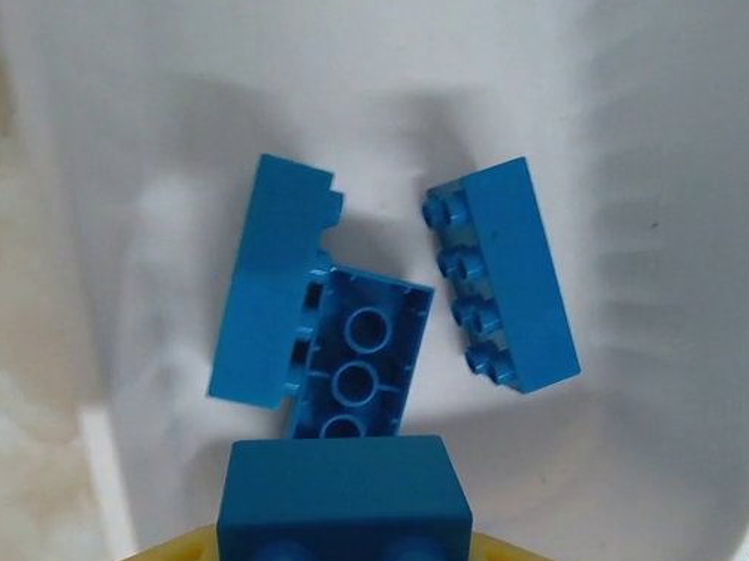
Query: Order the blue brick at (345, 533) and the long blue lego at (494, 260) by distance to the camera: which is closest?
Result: blue brick
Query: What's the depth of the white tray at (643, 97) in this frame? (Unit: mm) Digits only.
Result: 164
